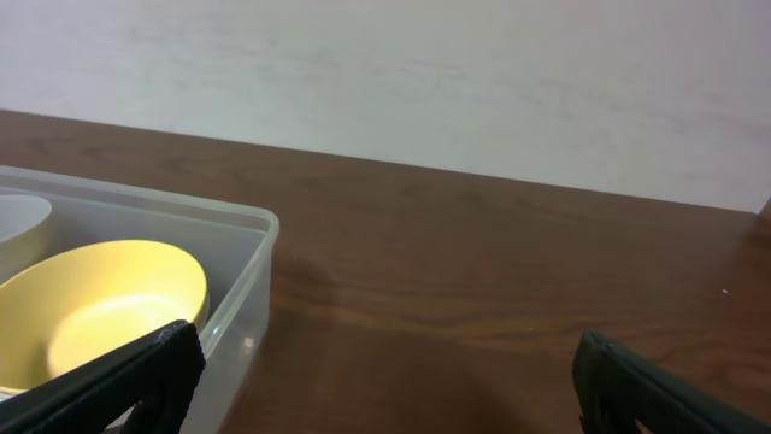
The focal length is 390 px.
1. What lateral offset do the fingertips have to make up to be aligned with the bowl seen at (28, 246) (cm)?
It's 21.7 centimeters left.
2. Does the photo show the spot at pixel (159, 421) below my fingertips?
Yes.
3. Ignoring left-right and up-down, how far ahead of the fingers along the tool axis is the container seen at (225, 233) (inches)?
6.8 inches from the fingertips.
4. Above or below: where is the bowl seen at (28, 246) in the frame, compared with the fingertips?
In the frame, the bowl seen at (28, 246) is above the fingertips.
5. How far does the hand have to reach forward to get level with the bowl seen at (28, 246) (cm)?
Looks like 13.4 centimeters.
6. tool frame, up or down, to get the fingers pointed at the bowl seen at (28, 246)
It's down.
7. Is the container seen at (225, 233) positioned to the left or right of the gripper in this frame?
Pretty sure it's left.
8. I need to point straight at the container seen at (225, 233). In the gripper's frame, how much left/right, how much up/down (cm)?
Go 11.2 centimeters left and 5.5 centimeters down.
